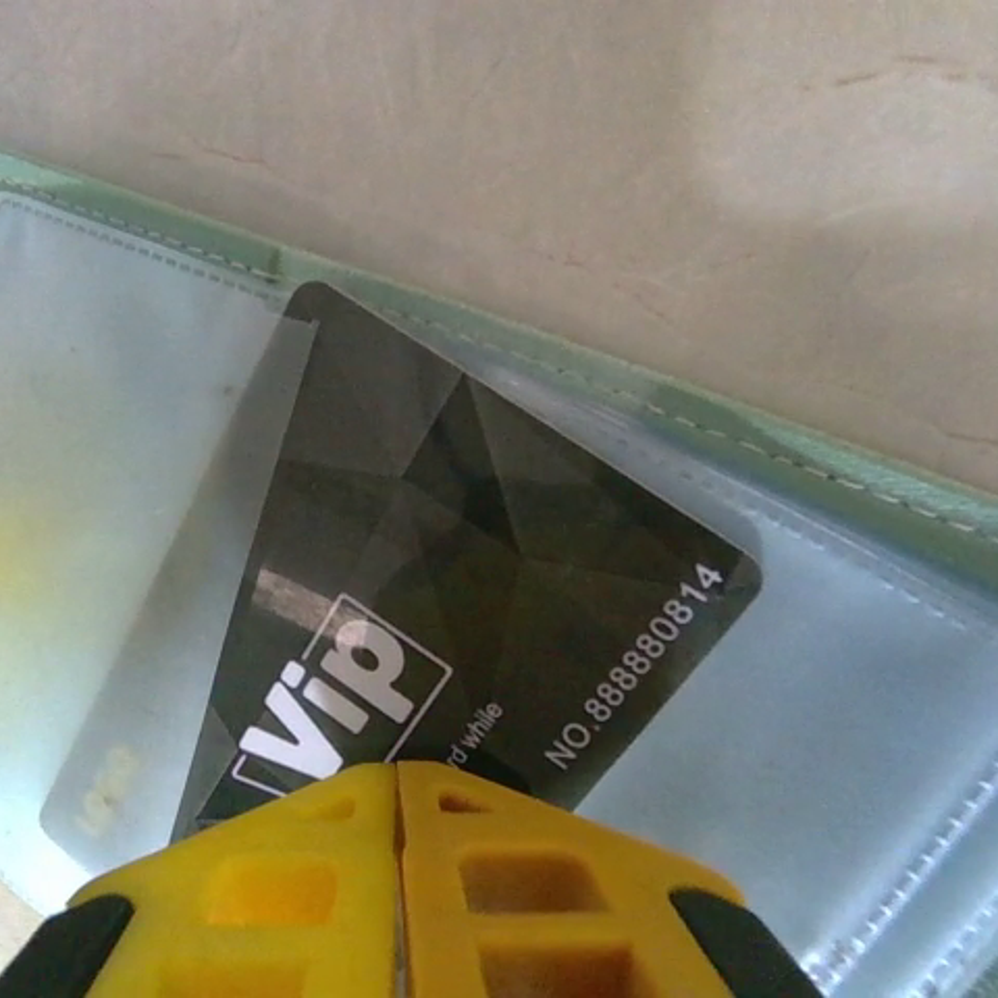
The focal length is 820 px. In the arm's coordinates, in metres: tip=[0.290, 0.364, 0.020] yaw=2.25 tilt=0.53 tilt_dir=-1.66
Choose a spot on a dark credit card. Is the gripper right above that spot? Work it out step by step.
Dark credit card: at (466, 593)
Spot straight below the gripper: (422, 782)
Offset right in the picture ≈ 0.009 m
Offset up in the picture ≈ 0.026 m
Picture right, in the arm's axes = (cos(yaw), sin(yaw)) = (cos(2.25), sin(2.25)) = (-0.628, 0.778)
Picture up, in the arm's axes = (-sin(yaw), cos(yaw)) = (-0.778, -0.628)
Move = offset right · picture right + offset up · picture up = 0.009 · (-0.628, 0.778) + 0.026 · (-0.778, -0.628) = (-0.026, -0.009) m
New position = tip + move = (0.290, 0.364) + (-0.026, -0.009) = (0.264, 0.355) m
Length of the move = √((-0.026)² + (-0.009)²) = 0.028 m
Lined up (within 0.02 m)? 0.028 ≥ 0.02, so no
